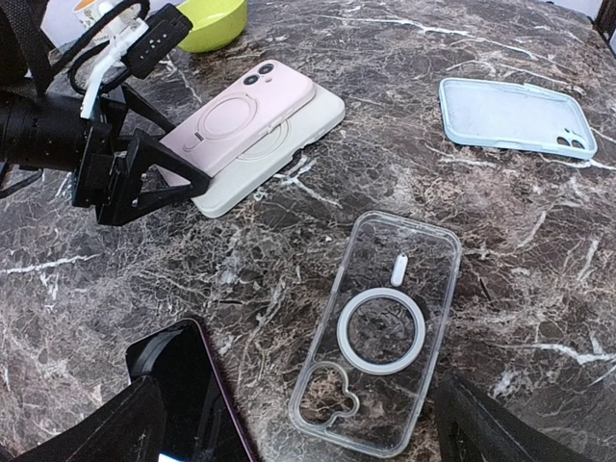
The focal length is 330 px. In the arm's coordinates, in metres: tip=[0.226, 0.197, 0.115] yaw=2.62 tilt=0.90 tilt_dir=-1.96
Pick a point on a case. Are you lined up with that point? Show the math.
Case: pixel (362, 411)
Spot straight below the gripper: (329, 388)
Offset right in the picture ≈ 0.020 m
Offset up in the picture ≈ -0.015 m
Picture right, in the arm's axes = (cos(yaw), sin(yaw)) = (cos(2.62), sin(2.62)) = (-0.867, 0.498)
Picture up, in the arm's axes = (-sin(yaw), cos(yaw)) = (-0.498, -0.867)
Move = offset right × picture right + offset up × picture up = 0.020 × (-0.867, 0.498) + (-0.015) × (-0.498, -0.867) = (-0.010, 0.023) m
New position = tip + move = (0.226, 0.197) + (-0.010, 0.023) = (0.216, 0.220) m
Length of the move = √((-0.010)² + 0.023²) = 0.025 m
Lined up (within 0.02 m)? 0.025 ≥ 0.02, so no
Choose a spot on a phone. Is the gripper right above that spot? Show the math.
Phone: pixel (272, 90)
Spot straight below the gripper: (329, 388)
Offset right in the picture ≈ -0.035 m
Offset up in the picture ≈ 0.234 m
Picture right, in the arm's axes = (cos(yaw), sin(yaw)) = (cos(2.62), sin(2.62)) = (-0.867, 0.498)
Picture up, in the arm's axes = (-sin(yaw), cos(yaw)) = (-0.498, -0.867)
Move = offset right × picture right + offset up × picture up = -0.035 × (-0.867, 0.498) + 0.234 × (-0.498, -0.867) = (-0.086, -0.220) m
New position = tip + move = (0.226, 0.197) + (-0.086, -0.220) = (0.140, -0.023) m
Length of the move = √((-0.086)² + (-0.220)²) = 0.236 m
Lined up (within 0.02 m)? 0.236 ≥ 0.02, so no
